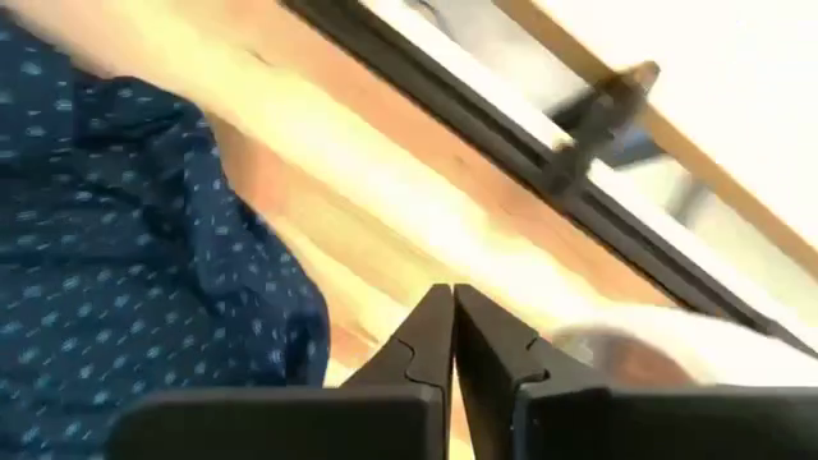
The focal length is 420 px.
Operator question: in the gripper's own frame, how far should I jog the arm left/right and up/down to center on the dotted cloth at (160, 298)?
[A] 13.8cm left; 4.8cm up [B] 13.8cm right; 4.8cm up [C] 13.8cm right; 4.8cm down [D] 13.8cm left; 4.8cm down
[D]

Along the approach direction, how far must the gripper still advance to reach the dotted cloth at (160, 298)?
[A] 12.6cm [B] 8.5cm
[B]

